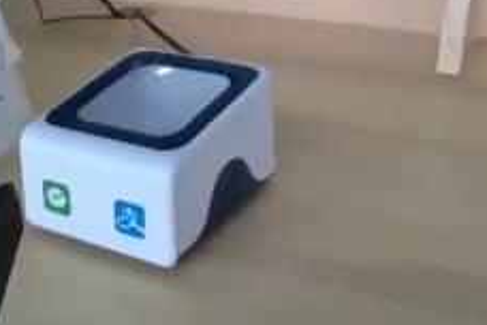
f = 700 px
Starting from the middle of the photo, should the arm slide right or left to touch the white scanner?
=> Left
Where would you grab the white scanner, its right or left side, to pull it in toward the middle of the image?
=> Right
